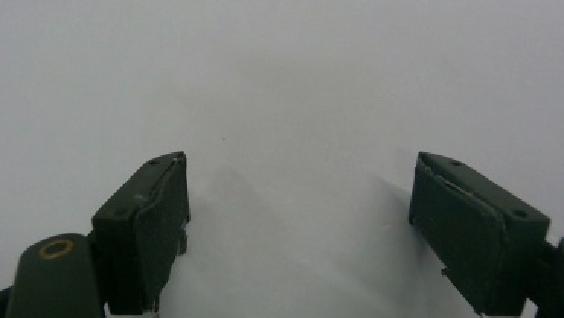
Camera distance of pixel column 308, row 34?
~15.2 cm
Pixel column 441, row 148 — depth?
~13.8 cm
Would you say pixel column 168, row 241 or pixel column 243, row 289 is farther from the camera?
pixel column 243, row 289
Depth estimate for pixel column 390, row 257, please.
~12.2 cm
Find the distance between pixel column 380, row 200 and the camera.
~13.1 cm
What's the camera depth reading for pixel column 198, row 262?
~11.6 cm
